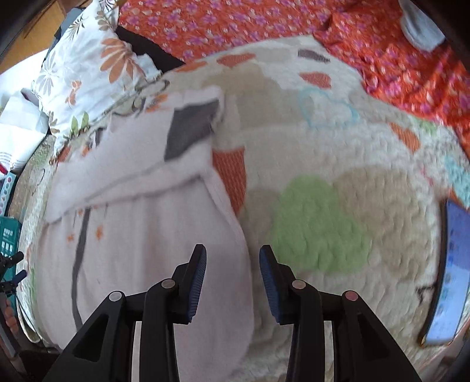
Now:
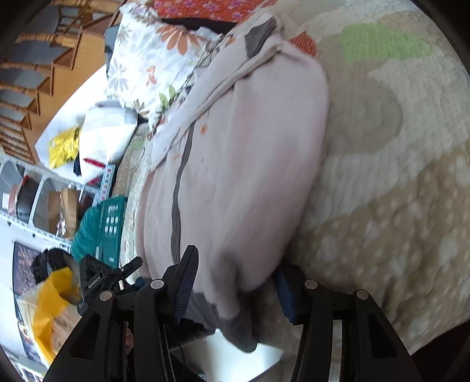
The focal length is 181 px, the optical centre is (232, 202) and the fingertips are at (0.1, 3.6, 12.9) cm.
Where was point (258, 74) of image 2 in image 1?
[170, 201]
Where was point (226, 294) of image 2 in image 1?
out of view
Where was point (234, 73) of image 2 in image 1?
[142, 178]
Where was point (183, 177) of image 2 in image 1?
[80, 283]
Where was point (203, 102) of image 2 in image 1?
[101, 190]
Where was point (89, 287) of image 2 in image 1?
out of view
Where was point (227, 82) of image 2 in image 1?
[131, 189]
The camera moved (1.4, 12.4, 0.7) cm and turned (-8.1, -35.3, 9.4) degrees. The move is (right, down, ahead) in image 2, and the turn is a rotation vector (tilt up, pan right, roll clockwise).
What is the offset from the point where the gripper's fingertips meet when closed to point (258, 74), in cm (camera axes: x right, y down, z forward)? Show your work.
In image 1: (170, 201)
Lens distortion: too large to triangulate
Depth by eye ≈ 16.4 cm
Right of the camera ≈ 2.9 cm
Down from the camera ≈ -14.3 cm
From the fingertips = (right, down, depth) - fingertips = (2.9, -14.3, 16.4) - (0.1, 3.6, 12.9) = (2.8, -17.9, 3.5) cm
If I closed now, would that point be between the fingertips? no
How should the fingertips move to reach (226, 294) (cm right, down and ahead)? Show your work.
In image 1: out of view, so can't triangulate
Depth by eye ≈ 11.2 cm
Right of the camera ≈ -0.4 cm
Down from the camera ≈ 6.3 cm
From the fingertips = (right, down, depth) - fingertips = (-0.4, 6.3, 11.2) - (0.1, 3.6, 12.9) = (-0.5, 2.7, -1.7) cm
If I closed now, would that point be between the fingertips? no
